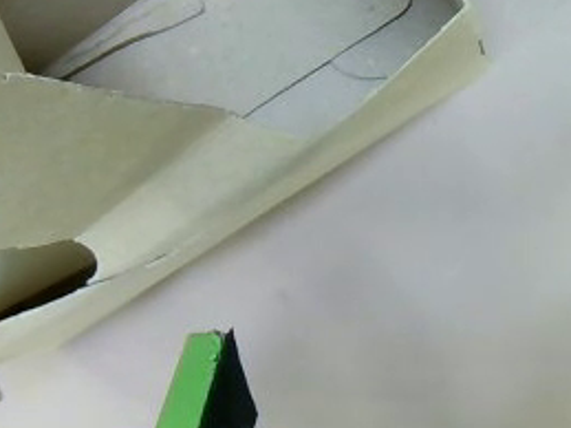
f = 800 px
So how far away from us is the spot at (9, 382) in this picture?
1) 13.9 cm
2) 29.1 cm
2) 29.1 cm
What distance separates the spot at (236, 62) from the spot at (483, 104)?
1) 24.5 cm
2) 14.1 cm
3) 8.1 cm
3) 8.1 cm
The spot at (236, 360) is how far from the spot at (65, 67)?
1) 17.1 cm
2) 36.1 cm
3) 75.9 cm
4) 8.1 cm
1) 17.1 cm
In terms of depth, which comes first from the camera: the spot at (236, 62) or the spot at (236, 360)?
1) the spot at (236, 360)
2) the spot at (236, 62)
1) the spot at (236, 360)
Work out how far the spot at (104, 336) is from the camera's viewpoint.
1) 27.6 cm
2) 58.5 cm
1) 27.6 cm
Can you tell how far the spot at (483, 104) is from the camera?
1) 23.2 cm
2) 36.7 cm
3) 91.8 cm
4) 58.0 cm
1) 23.2 cm
